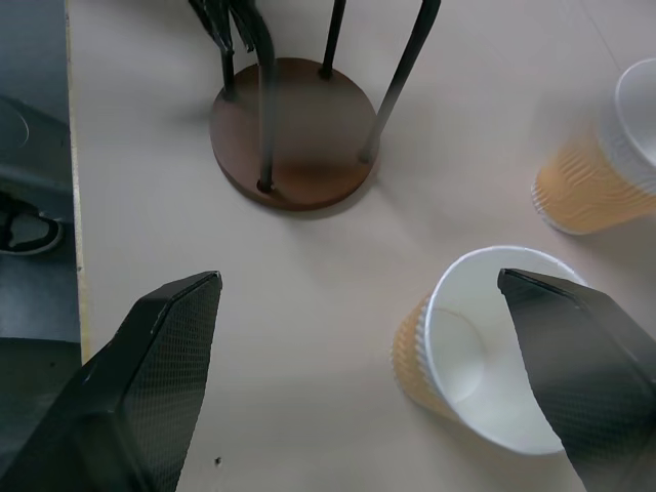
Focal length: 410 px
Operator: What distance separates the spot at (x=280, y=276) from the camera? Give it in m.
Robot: roughly 0.226 m
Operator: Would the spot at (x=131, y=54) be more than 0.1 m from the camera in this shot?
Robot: yep
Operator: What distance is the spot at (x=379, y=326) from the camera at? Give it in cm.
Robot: roughly 22.6 cm
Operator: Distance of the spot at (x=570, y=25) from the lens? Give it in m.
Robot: roughly 0.317 m
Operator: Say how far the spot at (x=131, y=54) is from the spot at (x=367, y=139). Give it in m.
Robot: roughly 0.161 m
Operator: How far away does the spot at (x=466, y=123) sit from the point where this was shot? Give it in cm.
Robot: roughly 27.6 cm
